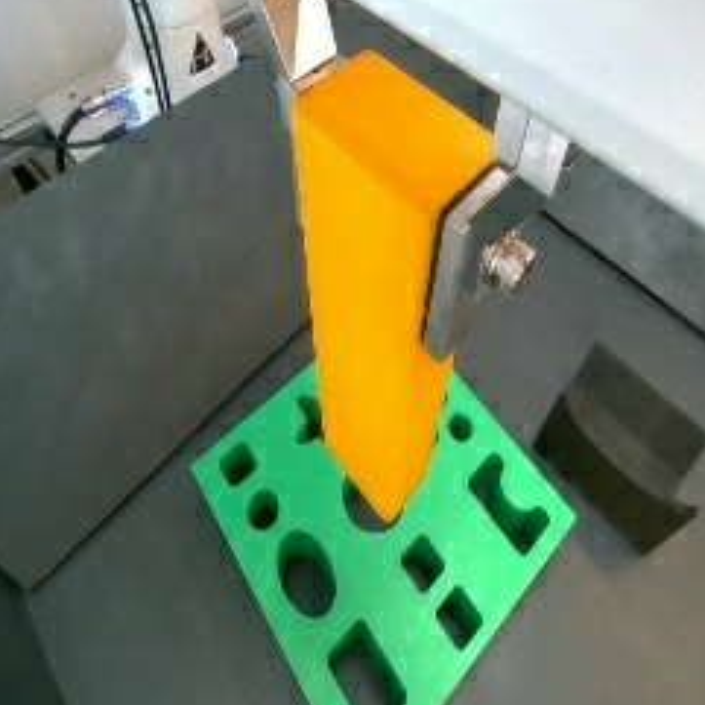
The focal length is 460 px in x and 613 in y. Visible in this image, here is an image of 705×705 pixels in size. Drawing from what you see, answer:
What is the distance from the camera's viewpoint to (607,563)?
1.318ft

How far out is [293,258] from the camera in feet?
1.63

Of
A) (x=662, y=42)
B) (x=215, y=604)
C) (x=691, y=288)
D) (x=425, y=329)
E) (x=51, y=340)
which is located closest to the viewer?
(x=662, y=42)

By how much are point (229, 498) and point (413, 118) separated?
0.30 meters

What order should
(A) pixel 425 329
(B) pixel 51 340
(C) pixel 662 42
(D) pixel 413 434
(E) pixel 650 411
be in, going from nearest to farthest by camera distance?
(C) pixel 662 42
(A) pixel 425 329
(D) pixel 413 434
(B) pixel 51 340
(E) pixel 650 411

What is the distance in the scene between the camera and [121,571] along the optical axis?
394 millimetres

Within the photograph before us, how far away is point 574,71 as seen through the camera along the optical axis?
0.07 metres

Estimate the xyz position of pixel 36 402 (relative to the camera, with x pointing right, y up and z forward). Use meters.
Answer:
(-0.242, -0.029, 0.347)

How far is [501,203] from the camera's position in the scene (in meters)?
0.11

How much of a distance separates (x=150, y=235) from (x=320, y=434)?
203 mm

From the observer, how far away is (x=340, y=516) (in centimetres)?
36.6

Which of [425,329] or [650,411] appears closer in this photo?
[425,329]

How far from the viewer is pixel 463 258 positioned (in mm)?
114

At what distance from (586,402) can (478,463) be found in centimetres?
15.7

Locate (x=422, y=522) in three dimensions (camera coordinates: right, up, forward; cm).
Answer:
(5.6, -10.2, 36.5)

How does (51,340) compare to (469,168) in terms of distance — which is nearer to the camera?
(469,168)

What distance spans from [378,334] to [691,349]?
51.7cm

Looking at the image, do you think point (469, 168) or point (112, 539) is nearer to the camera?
point (469, 168)

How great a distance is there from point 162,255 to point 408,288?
330 mm

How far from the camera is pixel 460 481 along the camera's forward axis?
381mm

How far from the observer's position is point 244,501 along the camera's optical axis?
0.37 meters

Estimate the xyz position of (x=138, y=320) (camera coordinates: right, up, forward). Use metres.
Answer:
(-0.186, 0.021, 0.397)

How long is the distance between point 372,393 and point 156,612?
0.30 meters
